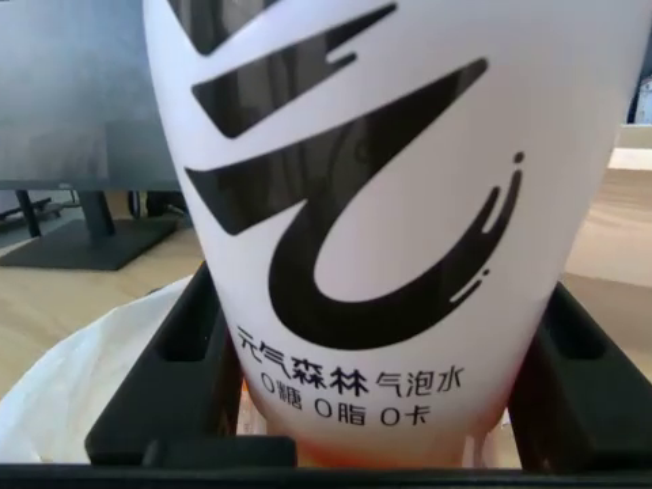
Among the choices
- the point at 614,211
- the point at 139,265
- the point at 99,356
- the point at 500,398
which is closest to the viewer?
the point at 500,398

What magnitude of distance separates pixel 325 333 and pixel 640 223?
0.526 m

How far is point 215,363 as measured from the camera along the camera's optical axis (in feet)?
0.255

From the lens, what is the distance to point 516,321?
6.8 cm

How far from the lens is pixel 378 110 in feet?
0.155

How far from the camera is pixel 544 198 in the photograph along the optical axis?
0.055m

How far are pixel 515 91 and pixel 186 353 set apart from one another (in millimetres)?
70

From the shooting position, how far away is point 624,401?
0.230ft

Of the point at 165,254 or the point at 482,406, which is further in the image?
the point at 165,254

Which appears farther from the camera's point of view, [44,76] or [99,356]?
[44,76]

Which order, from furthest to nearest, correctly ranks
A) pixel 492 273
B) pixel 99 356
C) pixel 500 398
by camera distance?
pixel 99 356 → pixel 500 398 → pixel 492 273

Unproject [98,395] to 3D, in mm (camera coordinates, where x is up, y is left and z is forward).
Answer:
(-113, 169, 333)

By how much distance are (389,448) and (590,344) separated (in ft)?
0.140

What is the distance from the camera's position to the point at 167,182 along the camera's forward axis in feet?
2.124

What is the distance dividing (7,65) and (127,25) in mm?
231

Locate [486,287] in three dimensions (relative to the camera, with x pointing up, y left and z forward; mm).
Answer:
(-6, -22, 61)

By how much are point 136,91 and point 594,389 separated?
69.1 centimetres

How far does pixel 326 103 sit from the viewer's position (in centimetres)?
4.8

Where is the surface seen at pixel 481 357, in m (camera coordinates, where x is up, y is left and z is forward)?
(-0.018, -0.025, 0.070)

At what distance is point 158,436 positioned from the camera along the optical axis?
0.212ft

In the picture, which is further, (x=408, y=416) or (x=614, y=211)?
(x=614, y=211)

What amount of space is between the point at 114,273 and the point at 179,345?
0.640m

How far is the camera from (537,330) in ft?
0.276
